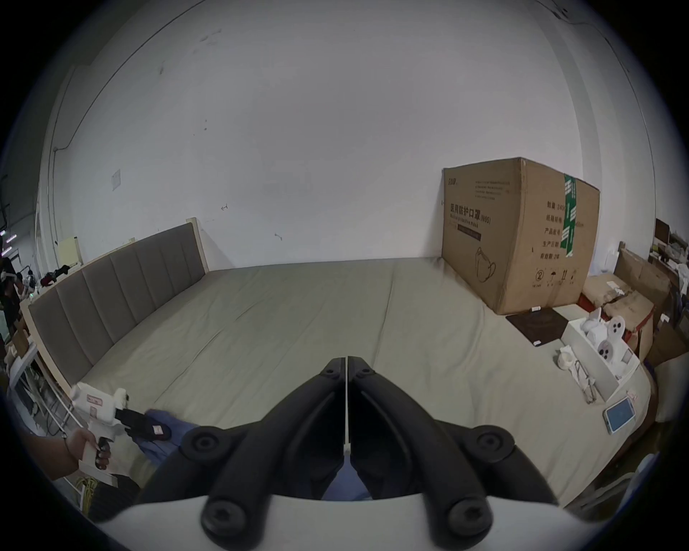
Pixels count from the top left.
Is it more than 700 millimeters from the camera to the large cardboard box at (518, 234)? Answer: No.
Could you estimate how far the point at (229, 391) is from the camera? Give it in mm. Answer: Approximately 364 millimeters.
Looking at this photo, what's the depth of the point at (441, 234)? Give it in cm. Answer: Approximately 105.1 centimeters.
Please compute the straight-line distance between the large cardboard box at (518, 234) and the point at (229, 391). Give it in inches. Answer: Approximately 33.4 inches.
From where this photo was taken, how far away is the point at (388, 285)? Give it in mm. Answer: Approximately 806 millimeters.
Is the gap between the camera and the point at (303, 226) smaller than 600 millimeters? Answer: No.
